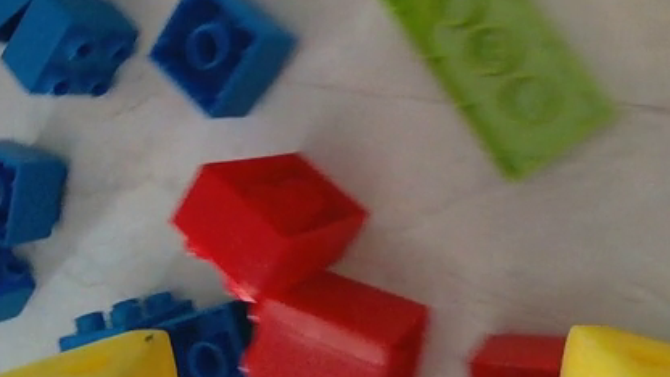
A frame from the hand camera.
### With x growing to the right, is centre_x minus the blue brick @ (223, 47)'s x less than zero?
No.

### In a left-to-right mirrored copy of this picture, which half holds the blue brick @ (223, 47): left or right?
Right.

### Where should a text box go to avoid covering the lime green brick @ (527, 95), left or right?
Left.

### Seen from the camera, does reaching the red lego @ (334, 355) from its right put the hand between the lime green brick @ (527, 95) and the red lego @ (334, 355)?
Yes.

